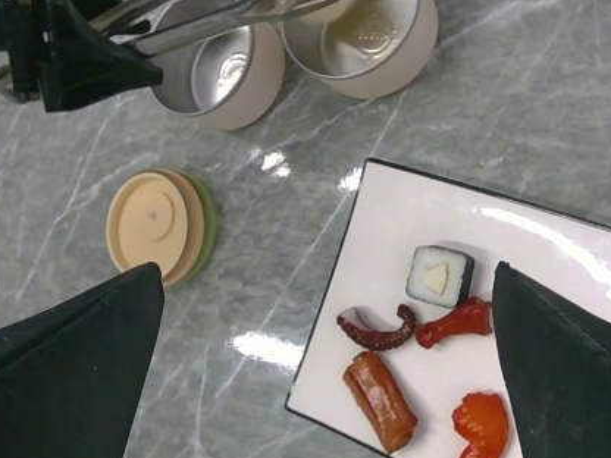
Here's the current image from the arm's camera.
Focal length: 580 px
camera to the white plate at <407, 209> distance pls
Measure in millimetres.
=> 450 millimetres
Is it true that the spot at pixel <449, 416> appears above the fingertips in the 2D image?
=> no
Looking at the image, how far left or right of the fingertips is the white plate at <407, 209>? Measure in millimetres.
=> right 53 millimetres
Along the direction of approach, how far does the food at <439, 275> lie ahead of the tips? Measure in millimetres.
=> 150 millimetres
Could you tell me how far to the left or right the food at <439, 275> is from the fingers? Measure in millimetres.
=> right 74 millimetres
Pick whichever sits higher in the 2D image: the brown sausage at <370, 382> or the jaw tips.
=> the jaw tips
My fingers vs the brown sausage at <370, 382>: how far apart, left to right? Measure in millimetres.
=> right 25 millimetres
